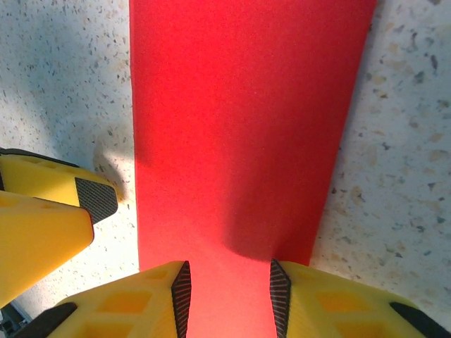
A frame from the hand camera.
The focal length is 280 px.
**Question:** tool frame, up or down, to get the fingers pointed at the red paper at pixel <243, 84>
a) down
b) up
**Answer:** b

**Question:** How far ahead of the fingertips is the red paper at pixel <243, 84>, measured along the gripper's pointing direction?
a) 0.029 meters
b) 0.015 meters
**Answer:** a

